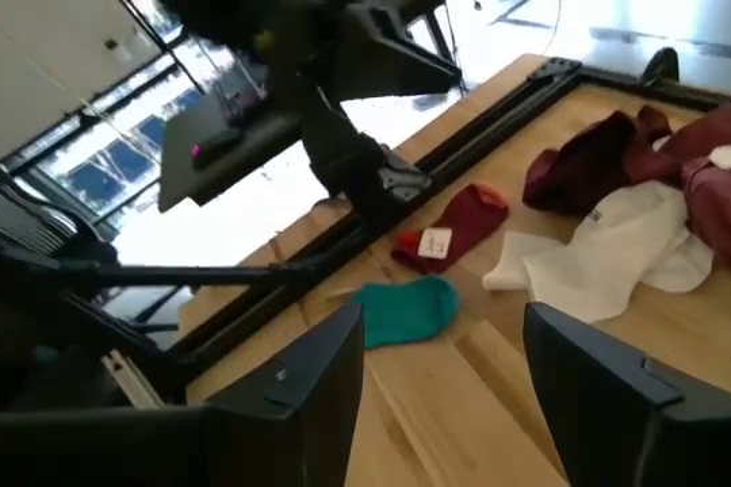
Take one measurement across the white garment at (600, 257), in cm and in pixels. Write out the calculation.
Physical size ≈ 17.8 cm
Edges: (506, 289), (685, 229)
Size in pixels = √((685 − 506)² + (289 − 229)²) = 189 px
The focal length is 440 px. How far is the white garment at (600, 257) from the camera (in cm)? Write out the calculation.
Depth = focal length × physical size / size in pixels = 440 × 17.8 / 189 = 41.4 cm
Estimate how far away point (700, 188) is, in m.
0.38
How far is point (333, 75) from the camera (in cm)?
29.5
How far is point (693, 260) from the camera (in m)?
0.40
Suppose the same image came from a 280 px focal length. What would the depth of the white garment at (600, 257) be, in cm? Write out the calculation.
Depth = focal length × physical size / size in pixels = 280 × 17.8 / 189 = 26.4 cm
